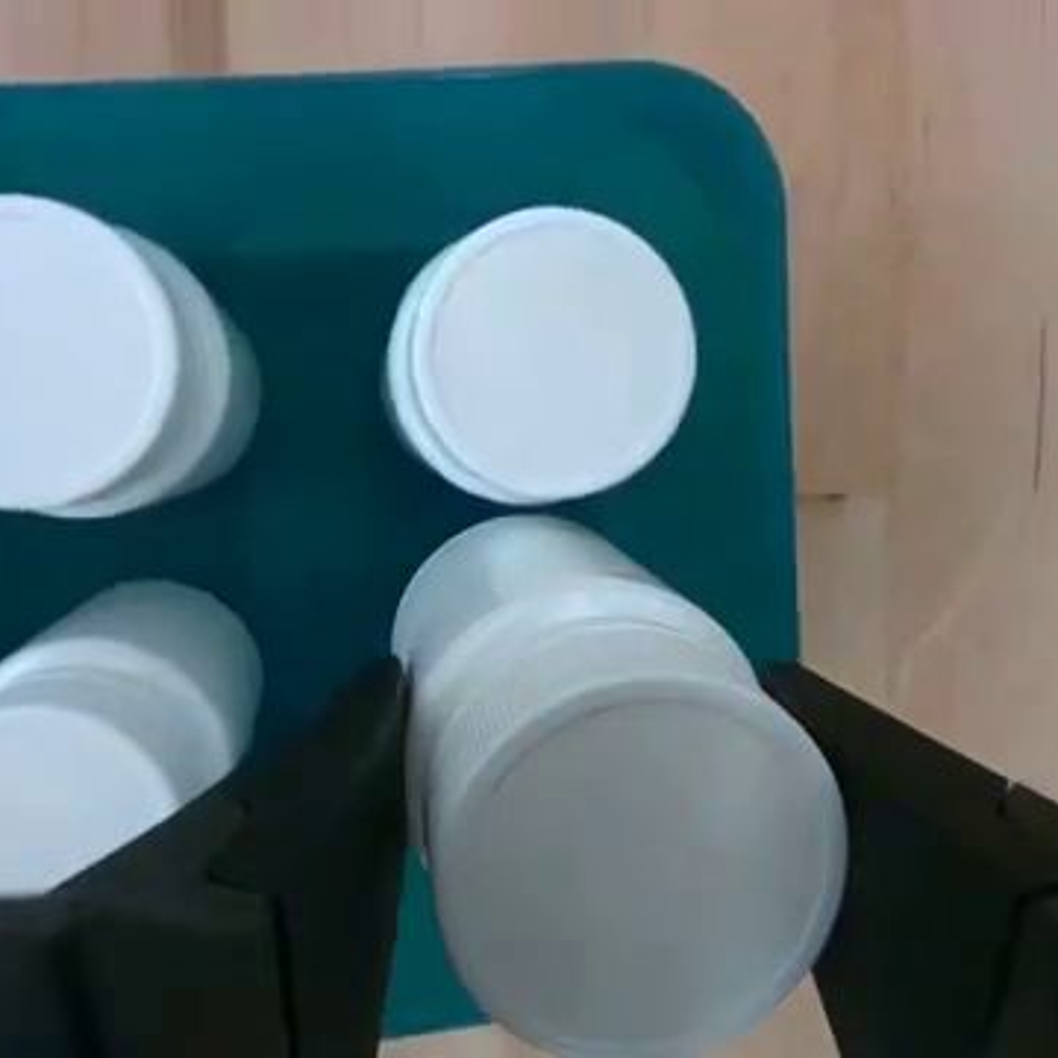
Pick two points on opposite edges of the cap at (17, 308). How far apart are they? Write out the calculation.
Actual size ≈ 3.4 cm
Endpoints: (17, 195), (17, 506)
Apparent size = 506 - 195 = 311 px
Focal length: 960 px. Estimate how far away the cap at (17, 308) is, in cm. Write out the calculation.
Depth = focal length · actual size / apparent size = 960 · 3.4 / 311 = 10.5 cm
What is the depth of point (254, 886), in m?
0.060
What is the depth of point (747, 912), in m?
0.080
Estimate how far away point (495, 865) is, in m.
0.078
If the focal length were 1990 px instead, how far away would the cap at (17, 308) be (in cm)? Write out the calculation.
Depth = focal length · actual size / apparent size = 1990 · 3.4 / 311 = 21.8 cm
